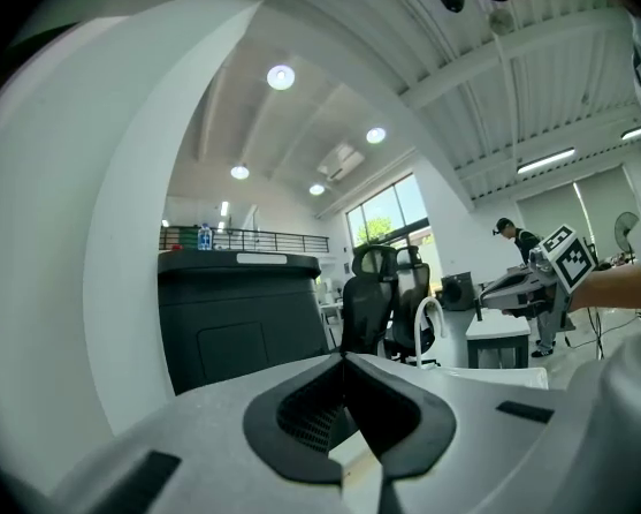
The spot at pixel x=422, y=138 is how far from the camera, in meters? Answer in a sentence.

The spot at pixel x=422, y=138 sits about 1.57 m away.

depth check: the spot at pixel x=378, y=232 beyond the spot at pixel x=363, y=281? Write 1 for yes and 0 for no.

1

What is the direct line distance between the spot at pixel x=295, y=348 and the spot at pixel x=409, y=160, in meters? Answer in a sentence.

I get 6.41 m.

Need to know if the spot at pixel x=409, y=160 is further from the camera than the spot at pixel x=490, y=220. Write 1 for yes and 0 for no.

1

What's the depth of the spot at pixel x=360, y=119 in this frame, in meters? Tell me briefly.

Looks like 4.13 m.

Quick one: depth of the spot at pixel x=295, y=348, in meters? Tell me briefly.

Around 0.46 m.

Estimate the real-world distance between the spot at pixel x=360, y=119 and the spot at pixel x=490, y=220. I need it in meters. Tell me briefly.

About 4.50 m apart.

